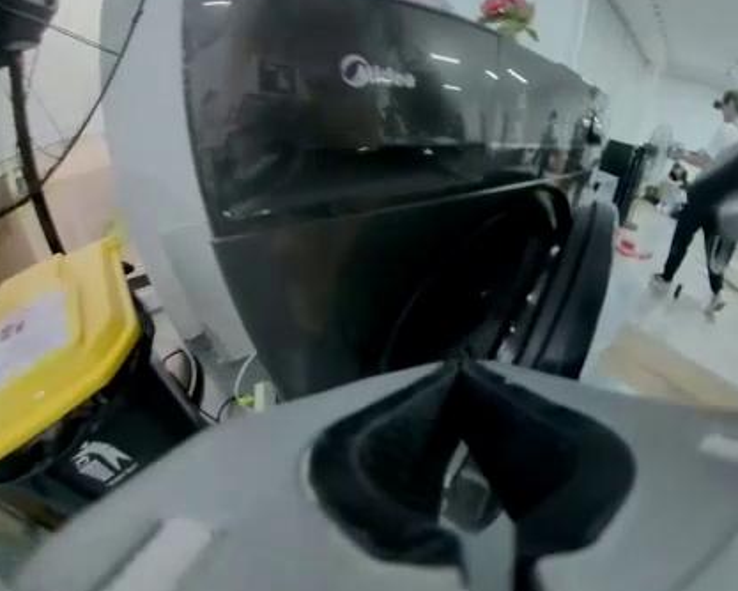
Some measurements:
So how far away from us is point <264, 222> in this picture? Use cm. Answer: 16.0 cm
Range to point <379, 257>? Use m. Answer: 0.213 m
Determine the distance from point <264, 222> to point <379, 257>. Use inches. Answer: 3.6 in
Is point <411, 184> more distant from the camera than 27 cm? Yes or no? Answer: no
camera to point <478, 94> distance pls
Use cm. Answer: 15.1 cm
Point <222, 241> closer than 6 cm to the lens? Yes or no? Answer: no
